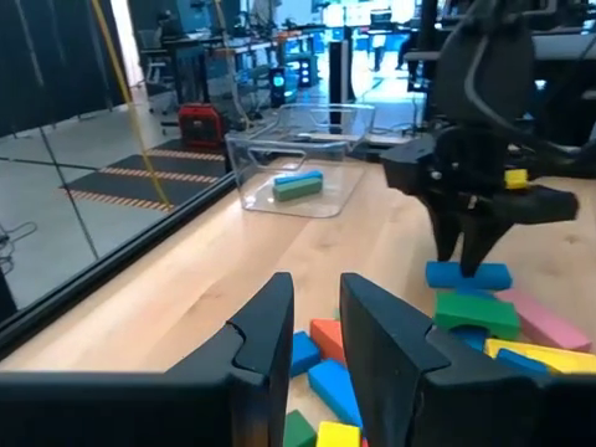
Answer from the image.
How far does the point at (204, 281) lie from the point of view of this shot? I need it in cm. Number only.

42.0

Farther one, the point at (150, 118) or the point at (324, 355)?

point at (150, 118)

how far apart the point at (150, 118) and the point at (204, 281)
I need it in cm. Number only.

472.8

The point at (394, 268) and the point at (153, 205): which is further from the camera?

point at (153, 205)

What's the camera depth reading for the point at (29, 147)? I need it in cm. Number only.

420.7

